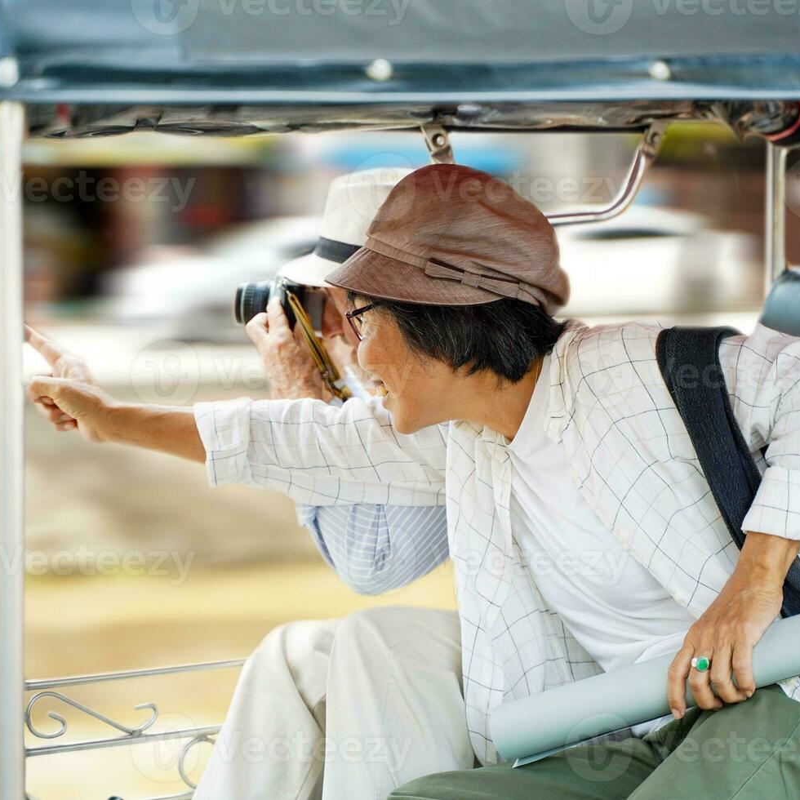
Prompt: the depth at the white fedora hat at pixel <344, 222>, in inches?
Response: Approx. 97.3 inches

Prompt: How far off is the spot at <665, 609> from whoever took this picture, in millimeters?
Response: Approx. 2134 millimeters

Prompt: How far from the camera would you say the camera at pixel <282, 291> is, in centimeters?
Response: Approx. 253.8 centimeters

